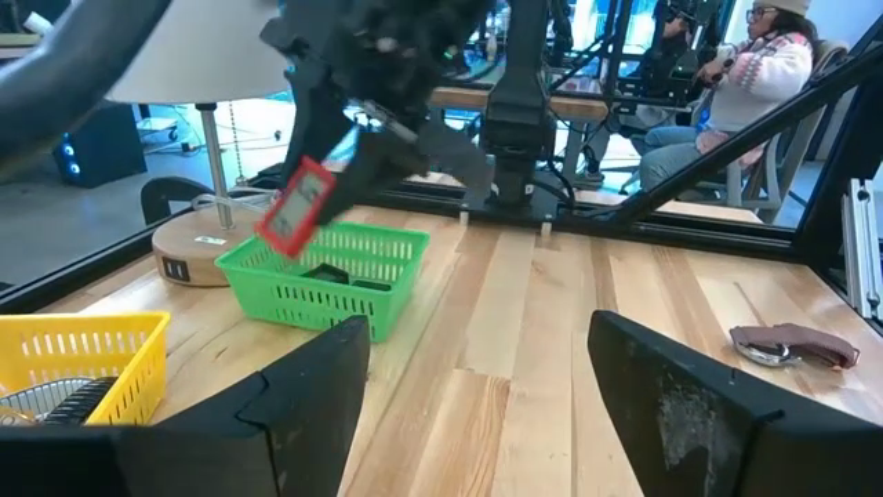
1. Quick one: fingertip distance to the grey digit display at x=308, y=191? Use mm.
216 millimetres
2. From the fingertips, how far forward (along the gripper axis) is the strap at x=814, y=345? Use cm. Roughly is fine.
21 centimetres
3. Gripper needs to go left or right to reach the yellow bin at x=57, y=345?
left
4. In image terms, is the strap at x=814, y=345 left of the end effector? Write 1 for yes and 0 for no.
0
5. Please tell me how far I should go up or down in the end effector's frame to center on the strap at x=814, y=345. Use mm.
133 millimetres down
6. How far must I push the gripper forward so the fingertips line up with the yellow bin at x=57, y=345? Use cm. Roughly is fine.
15 centimetres
